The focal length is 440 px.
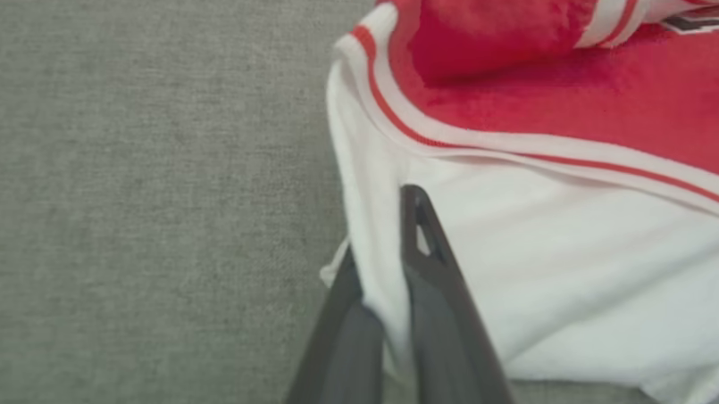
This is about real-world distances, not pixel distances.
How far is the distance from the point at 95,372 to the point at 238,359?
34mm

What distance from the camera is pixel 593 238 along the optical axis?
12.1cm

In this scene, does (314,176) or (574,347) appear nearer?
(574,347)

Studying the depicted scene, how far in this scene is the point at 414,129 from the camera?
131mm

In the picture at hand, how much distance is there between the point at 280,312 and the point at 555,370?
7.5 centimetres

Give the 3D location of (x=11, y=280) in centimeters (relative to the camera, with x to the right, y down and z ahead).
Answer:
(-9.2, 2.1, 12.4)

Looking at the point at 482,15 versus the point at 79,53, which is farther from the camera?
the point at 79,53

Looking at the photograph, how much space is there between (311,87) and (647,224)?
0.12 metres

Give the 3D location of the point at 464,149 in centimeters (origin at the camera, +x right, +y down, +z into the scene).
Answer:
(3.2, -1.6, 13.1)

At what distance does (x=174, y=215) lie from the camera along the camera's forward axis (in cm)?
13.2

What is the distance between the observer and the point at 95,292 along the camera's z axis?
12.3cm

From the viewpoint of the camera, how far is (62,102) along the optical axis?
146 millimetres

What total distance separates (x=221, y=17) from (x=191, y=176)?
0.218 feet

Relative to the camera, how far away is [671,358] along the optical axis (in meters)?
0.11

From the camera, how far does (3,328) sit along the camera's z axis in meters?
0.12

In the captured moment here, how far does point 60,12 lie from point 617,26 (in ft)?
0.66

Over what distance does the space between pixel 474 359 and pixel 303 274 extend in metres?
0.07

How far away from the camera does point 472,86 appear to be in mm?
145

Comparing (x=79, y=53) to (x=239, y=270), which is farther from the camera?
(x=79, y=53)

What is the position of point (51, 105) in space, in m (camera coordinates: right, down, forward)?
(-0.098, -0.031, 0.146)

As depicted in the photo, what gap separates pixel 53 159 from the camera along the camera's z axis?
0.452ft
